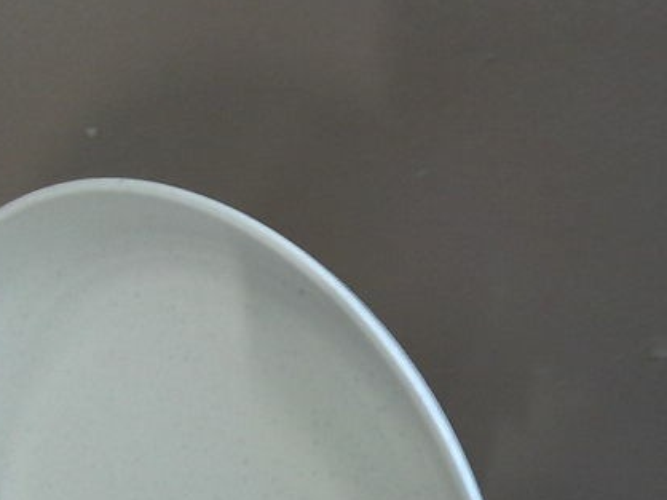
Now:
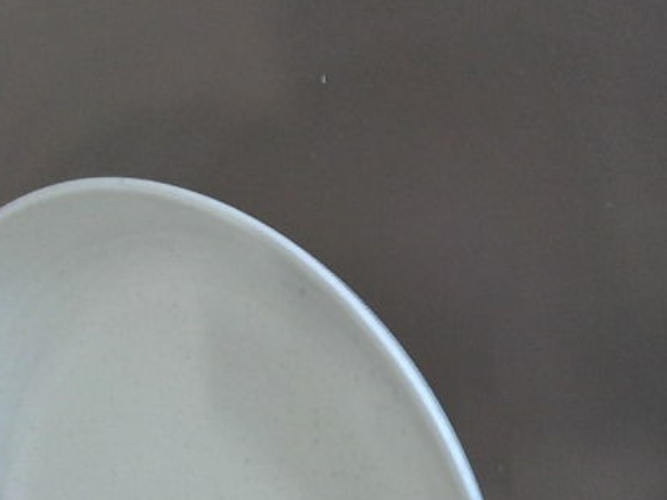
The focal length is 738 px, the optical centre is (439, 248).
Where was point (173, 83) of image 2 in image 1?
out of view
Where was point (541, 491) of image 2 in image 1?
out of view
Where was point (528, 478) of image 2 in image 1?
out of view
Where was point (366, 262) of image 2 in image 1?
out of view
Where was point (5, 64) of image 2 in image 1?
out of view
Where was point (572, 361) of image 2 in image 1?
out of view
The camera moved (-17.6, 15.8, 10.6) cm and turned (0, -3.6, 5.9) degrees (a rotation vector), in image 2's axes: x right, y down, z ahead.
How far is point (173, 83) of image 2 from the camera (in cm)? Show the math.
In image 1: out of view, so can't triangulate
Depth ≈ 22.7 cm
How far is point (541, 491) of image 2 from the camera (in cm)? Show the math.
In image 1: out of view, so can't triangulate
Depth ≈ 20.3 cm
